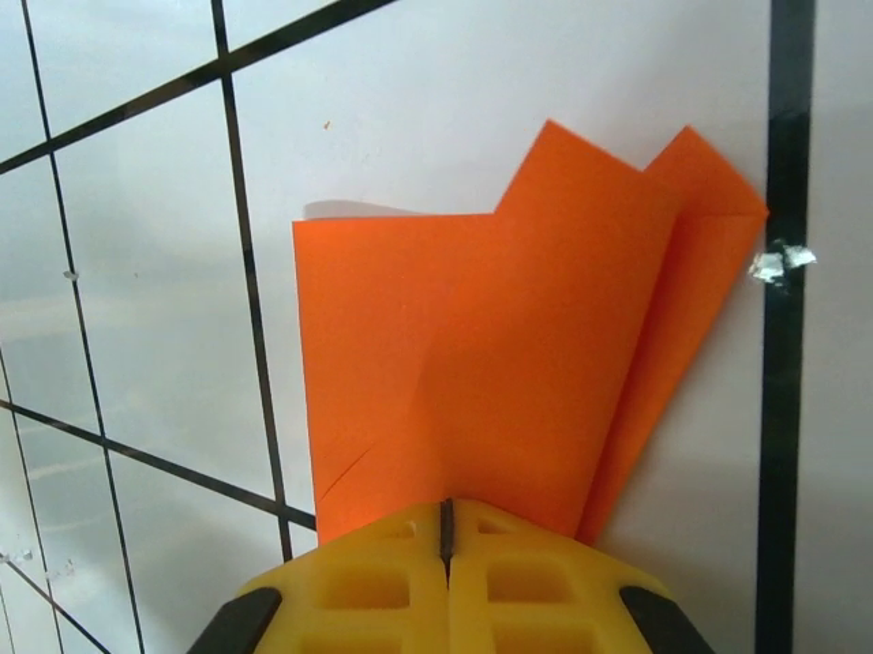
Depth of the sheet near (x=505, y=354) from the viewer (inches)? 3 inches
